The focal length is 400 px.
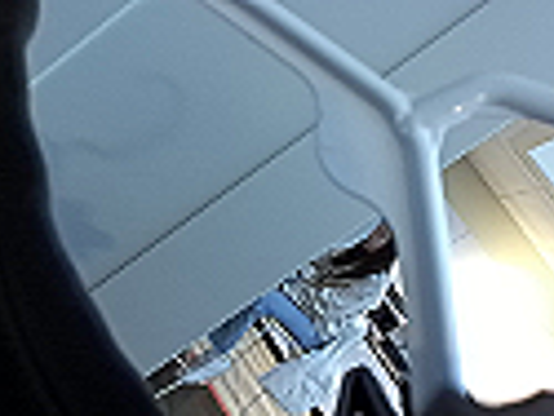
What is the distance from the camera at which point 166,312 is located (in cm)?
41.9

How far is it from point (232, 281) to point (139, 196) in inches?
4.90

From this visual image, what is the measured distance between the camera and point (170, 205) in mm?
402

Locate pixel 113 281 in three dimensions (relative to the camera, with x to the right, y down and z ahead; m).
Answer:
(-0.165, 0.074, 0.414)

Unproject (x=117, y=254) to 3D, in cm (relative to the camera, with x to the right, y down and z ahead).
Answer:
(-15.9, 4.7, 41.1)

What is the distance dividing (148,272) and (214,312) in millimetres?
78

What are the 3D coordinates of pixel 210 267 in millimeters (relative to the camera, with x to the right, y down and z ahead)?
(-67, 61, 410)

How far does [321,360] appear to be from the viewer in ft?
6.93

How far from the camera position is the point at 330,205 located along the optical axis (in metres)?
0.40

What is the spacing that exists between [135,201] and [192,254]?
77 mm

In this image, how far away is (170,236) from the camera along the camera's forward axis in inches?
15.96

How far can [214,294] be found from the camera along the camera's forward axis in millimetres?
414

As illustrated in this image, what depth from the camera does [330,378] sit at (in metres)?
2.08

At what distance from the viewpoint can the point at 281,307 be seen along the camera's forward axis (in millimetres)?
2031

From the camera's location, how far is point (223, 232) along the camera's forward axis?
0.40 metres
